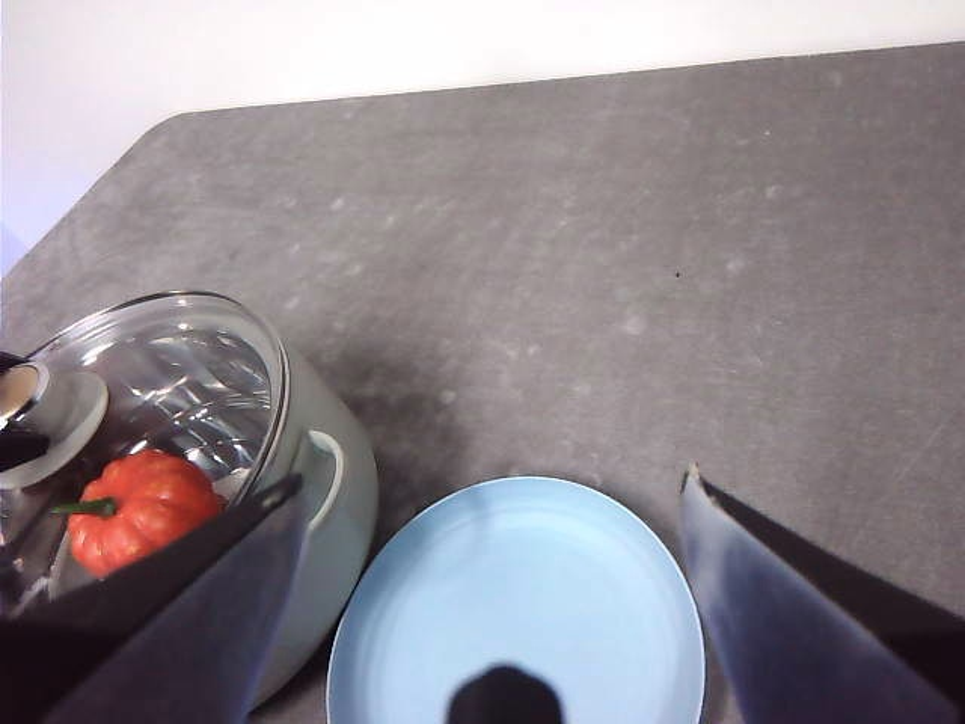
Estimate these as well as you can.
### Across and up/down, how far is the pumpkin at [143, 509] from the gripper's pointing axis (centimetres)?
Left: 19.7 centimetres, down: 14.5 centimetres

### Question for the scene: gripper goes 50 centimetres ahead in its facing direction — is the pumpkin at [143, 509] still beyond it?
No

